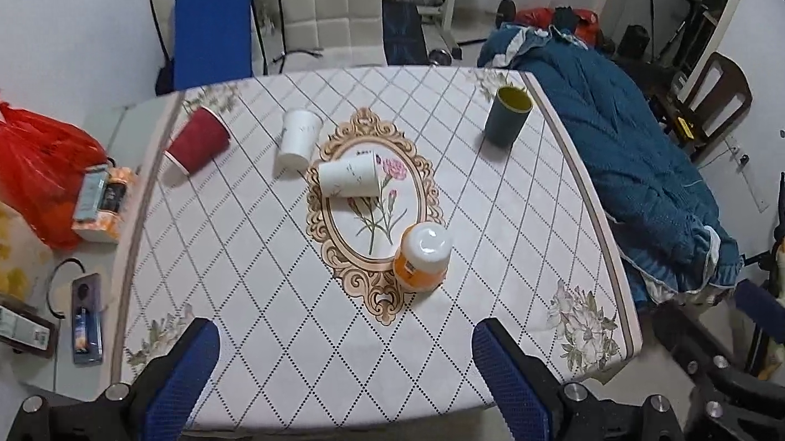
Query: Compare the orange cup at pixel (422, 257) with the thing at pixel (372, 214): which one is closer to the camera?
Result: orange cup
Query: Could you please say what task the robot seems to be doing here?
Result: Handling or arranging cups on a table
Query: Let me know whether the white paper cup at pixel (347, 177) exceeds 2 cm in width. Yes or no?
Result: yes
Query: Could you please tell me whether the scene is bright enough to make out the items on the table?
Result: Yes, it's well lit
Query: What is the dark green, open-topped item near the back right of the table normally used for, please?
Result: Holding drinks
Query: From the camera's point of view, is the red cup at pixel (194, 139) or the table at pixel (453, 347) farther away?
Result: red cup
